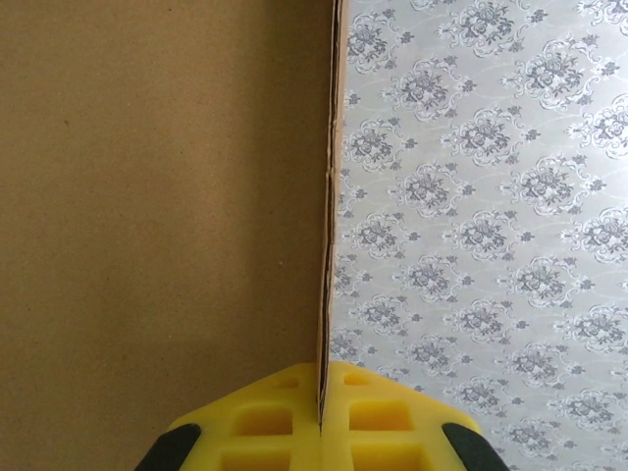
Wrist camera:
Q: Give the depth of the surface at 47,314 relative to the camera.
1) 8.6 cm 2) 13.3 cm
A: 2) 13.3 cm
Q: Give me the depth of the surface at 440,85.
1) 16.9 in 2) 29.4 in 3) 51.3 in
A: 1) 16.9 in
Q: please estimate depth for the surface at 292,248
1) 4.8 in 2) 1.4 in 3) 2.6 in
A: 1) 4.8 in
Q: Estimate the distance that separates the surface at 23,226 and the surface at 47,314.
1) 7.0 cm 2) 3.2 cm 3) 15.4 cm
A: 2) 3.2 cm
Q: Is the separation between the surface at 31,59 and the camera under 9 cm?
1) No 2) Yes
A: 1) No
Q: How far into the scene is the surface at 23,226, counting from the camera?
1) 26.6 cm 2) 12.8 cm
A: 2) 12.8 cm
